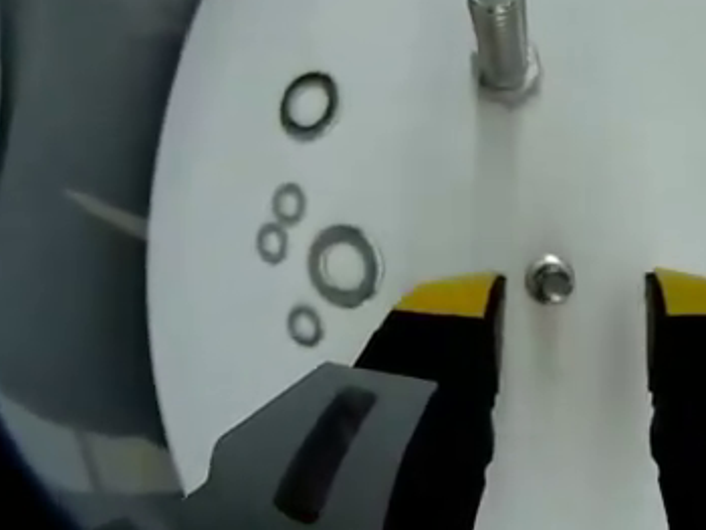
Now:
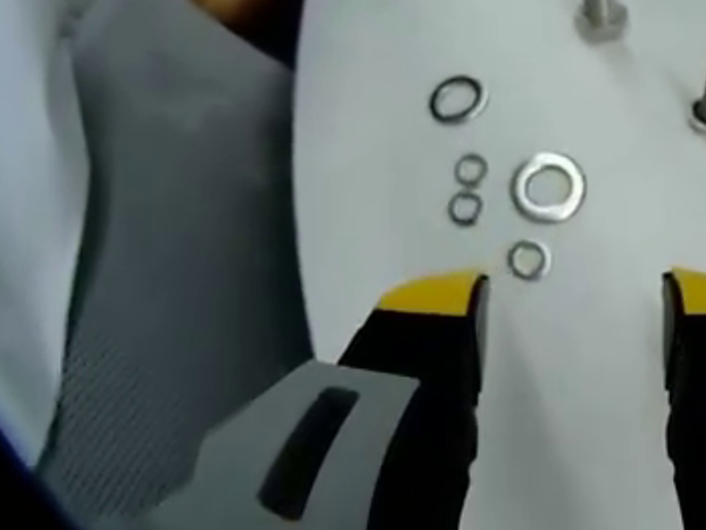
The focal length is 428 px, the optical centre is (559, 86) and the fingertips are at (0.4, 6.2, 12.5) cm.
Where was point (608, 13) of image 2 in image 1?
[500, 81]
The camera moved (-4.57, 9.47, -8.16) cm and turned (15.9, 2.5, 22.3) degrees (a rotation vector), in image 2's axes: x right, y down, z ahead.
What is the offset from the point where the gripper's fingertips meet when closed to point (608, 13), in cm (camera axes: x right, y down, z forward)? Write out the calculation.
Match in image 1: (500, 81)
Lens distortion: small
With the camera's turn undone = (500, 81) rotated by (-15.9, -2.5, -22.3) degrees = (505, 228)
Parallax in y = 228 - 13 = 215 px
Pixels from centre = 228 - 86 = 142 px
Depth = (focal length * move down - pixels from centre * move ahead) / parallax = (428 * 9.47 - 142 * (-8.16)) / 215 = (4053.16 - (-1158.72)) / 215 = 5211.88 / 215 = 24.2 cm
Right of the camera = (x - centre x) * depth / focal length = (608 - 559) * 24.2 / 428 = 2.8 cm
Down from the camera = (y - centre y) * depth / focal length = (13 - 86) * 24.2 / 428 = -4.1 cm
Offset = (right, down, depth) - fingertips = (2.8, -4.1, 24.2) - (0.4, 6.2, 12.5) = (2.4, -10.3, 11.7) cm
Between the fingers? no
